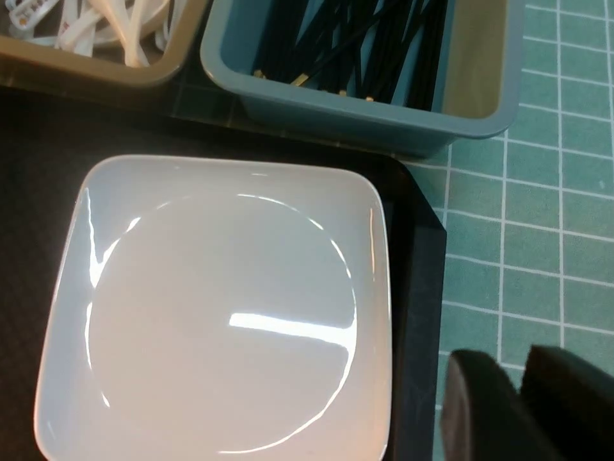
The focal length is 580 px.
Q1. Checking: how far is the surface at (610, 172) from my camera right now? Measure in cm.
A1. 50.6 centimetres

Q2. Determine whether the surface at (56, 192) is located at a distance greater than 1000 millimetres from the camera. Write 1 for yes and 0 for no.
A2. 0

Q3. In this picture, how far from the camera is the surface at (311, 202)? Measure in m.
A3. 0.460 metres

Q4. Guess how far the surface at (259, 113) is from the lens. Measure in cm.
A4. 46.5 centimetres

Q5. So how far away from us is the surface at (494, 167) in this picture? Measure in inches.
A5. 19.7 inches

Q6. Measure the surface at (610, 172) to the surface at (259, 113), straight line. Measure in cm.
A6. 30.4 centimetres

